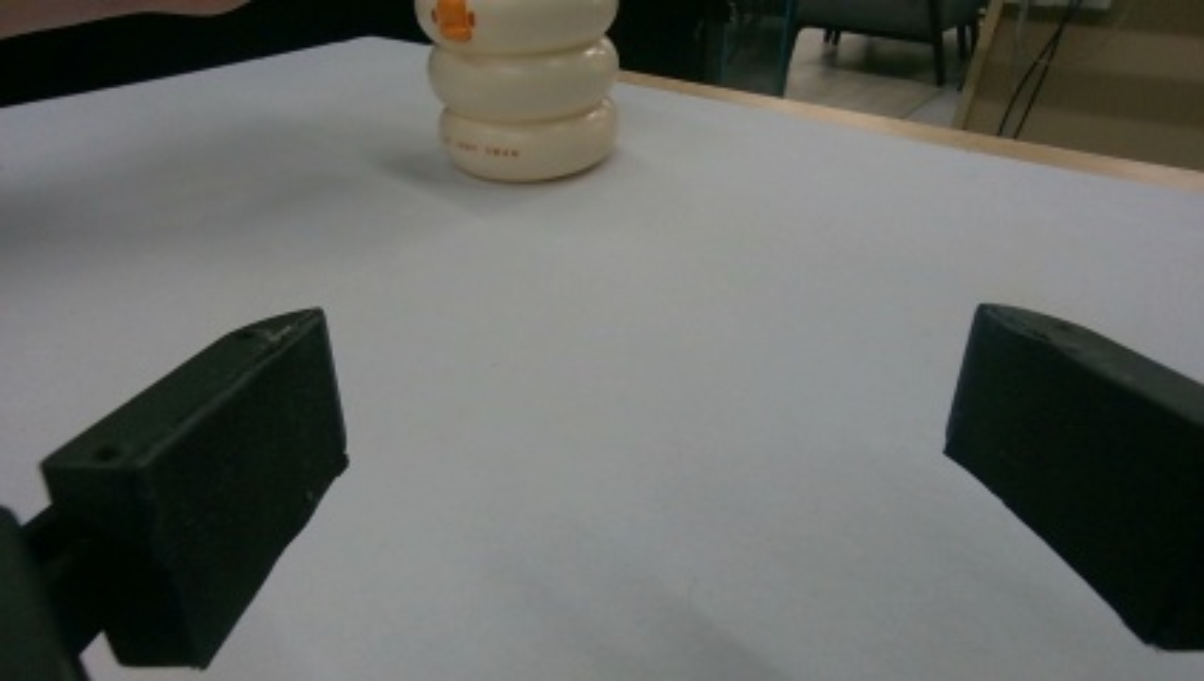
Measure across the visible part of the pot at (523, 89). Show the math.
Real size ≈ 9.0 cm
Opposite edges: (435, 92), (609, 92)
Size in pixels = 609 − 435 = 174 px
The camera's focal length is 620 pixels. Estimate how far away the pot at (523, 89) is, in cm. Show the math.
Distance from the camera = focal length × real size ÷ size in pixels = 620 × 9.0 ÷ 174 = 32.1 cm
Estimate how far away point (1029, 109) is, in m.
1.26
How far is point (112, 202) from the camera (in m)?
0.33
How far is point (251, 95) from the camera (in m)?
0.49
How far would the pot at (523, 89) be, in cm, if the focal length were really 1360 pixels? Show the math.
Distance from the camera = focal length × real size ÷ size in pixels = 1360 × 9.0 ÷ 174 = 70.3 cm
